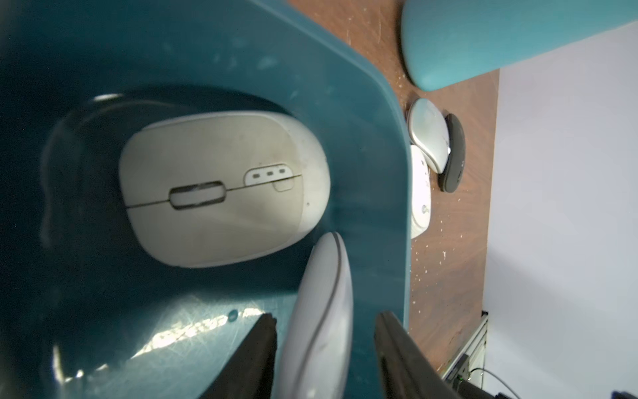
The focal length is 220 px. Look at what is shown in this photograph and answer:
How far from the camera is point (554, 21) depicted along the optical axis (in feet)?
0.54

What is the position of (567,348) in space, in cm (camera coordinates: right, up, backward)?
(59.8, -34.7, -54.3)

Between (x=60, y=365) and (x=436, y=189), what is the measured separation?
1.203ft

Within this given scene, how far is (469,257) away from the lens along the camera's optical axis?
47.1 cm

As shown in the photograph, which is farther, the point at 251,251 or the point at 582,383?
the point at 582,383

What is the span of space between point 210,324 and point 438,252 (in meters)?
0.33

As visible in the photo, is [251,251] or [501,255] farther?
[501,255]

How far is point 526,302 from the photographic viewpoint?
1.930 feet

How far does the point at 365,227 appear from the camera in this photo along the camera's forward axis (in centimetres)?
14.5

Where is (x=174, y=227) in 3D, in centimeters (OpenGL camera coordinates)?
(-5.2, -1.0, -8.0)

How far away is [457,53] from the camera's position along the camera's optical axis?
0.21m

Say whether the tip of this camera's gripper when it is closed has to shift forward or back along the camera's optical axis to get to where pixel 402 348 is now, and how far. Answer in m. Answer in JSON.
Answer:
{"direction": "back", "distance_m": 0.026}

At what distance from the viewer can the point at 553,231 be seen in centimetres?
55.0

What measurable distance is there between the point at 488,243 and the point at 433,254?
0.43m

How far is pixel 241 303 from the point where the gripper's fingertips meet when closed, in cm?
5.3

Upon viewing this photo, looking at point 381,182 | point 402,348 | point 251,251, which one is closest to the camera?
point 402,348

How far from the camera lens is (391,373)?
0.218ft

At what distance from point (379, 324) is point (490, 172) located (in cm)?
65.7

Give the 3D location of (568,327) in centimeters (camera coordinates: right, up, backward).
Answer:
(59.8, -29.5, -54.0)

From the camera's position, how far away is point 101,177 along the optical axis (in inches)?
3.30

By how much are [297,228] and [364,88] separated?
6.8 cm

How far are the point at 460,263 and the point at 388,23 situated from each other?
1.321 feet

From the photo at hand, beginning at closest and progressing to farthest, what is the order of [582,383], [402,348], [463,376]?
[402,348] < [463,376] < [582,383]

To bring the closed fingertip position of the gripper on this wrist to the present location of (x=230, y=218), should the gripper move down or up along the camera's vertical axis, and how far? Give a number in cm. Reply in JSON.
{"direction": "up", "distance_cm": 4.3}

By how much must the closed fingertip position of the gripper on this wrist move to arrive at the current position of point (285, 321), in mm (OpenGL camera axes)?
(-24, -25, -50)

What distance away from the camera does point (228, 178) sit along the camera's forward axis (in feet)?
0.27

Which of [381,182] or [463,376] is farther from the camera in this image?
[463,376]
